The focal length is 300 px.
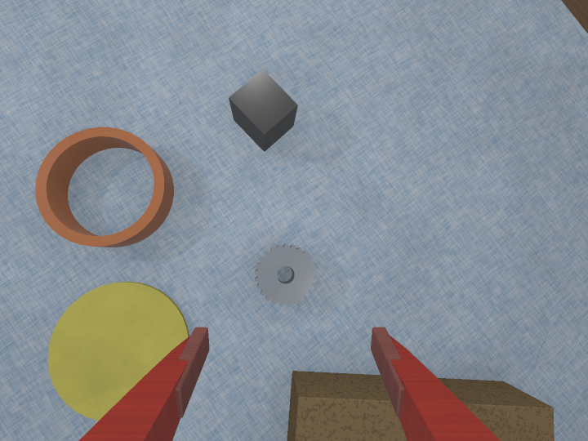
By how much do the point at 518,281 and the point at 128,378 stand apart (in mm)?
339

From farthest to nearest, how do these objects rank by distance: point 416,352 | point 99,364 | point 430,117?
point 430,117, point 416,352, point 99,364

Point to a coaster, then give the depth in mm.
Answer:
[111, 344], 228 mm

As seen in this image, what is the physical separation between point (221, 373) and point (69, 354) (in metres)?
0.115

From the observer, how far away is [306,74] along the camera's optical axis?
0.899ft

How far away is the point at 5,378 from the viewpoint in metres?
0.222

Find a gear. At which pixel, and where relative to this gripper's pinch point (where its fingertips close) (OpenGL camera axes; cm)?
(288, 288), offset (-0.3, -0.3, -10.5)

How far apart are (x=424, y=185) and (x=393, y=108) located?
0.078 meters

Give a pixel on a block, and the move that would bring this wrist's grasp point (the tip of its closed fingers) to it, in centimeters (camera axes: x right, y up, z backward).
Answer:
(263,109), offset (-2.2, 13.3, -10.3)

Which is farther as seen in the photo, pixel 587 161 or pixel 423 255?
pixel 587 161

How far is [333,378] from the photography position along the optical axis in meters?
0.232

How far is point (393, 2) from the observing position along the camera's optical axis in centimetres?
29.2

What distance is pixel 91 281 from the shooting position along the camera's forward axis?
236 millimetres

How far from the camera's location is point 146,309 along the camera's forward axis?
0.233m

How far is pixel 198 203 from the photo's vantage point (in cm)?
25.1

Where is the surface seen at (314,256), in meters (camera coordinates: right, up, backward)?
(0.018, -0.030, -0.255)

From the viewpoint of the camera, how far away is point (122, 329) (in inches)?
9.06

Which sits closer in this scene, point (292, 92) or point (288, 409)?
point (288, 409)

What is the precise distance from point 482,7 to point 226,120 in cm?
28.2

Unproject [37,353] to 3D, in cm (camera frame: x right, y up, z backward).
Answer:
(-19.5, -10.1, -22.6)
